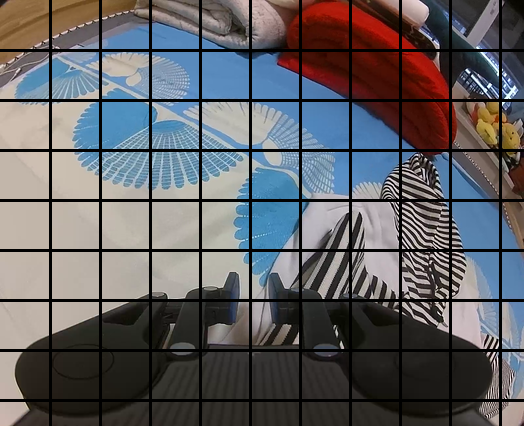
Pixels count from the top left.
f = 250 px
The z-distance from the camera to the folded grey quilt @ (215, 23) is 50.8 centimetres.
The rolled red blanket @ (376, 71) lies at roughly 48.6 centimetres from the camera.
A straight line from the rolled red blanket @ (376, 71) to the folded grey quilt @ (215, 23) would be 45.7 centimetres long.
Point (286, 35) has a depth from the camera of 54.0 centimetres.
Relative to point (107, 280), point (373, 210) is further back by 15.6 centimetres.
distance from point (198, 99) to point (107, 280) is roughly 33.3 centimetres
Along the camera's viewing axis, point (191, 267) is 23.9 centimetres out.
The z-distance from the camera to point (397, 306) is 28.7 centimetres.
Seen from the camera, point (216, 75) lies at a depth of 45.2 centimetres.
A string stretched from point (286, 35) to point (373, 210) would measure 54.9 centimetres.
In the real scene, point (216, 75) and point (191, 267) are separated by 41.7 centimetres, point to point.
